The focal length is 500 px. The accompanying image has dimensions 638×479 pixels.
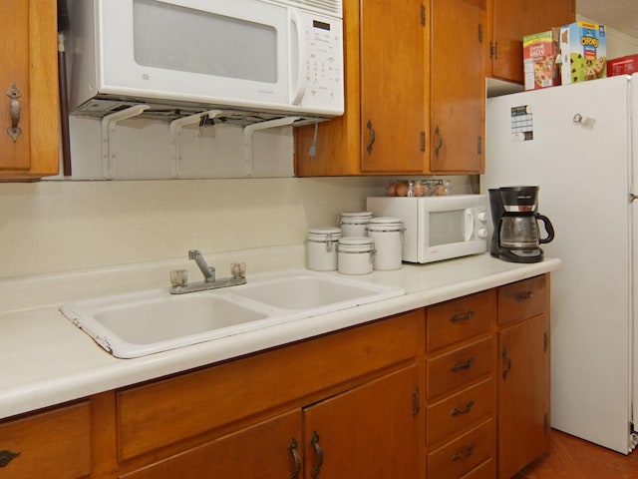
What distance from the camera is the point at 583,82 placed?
228cm

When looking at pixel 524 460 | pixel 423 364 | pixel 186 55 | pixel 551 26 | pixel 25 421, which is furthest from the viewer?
pixel 551 26

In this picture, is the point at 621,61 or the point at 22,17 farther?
the point at 621,61

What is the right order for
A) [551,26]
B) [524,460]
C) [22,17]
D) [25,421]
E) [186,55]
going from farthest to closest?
[551,26], [524,460], [186,55], [22,17], [25,421]

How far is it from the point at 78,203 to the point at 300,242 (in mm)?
868

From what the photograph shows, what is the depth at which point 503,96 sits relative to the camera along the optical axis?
8.38 ft

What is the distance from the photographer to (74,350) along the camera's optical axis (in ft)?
3.56

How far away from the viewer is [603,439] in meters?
2.31

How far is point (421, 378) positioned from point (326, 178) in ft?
3.13

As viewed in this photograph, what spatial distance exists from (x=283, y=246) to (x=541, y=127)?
141 cm

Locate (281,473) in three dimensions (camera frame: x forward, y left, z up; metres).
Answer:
(1.25, 0.09, -0.58)

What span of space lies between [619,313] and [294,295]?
147 cm

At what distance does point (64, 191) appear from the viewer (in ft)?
4.96

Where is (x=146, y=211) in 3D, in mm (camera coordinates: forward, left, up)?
(1671, 572, 94)

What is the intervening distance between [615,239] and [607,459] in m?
0.97

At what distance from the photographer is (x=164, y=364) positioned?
1.02m

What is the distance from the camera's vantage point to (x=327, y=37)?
5.52 ft

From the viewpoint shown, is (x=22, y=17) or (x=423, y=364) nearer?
(x=22, y=17)

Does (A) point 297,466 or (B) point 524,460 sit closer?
(A) point 297,466

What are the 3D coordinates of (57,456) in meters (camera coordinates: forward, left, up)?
(0.93, 0.48, -0.40)

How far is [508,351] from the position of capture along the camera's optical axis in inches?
77.6

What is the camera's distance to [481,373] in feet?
6.09

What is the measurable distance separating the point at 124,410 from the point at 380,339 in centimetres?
74
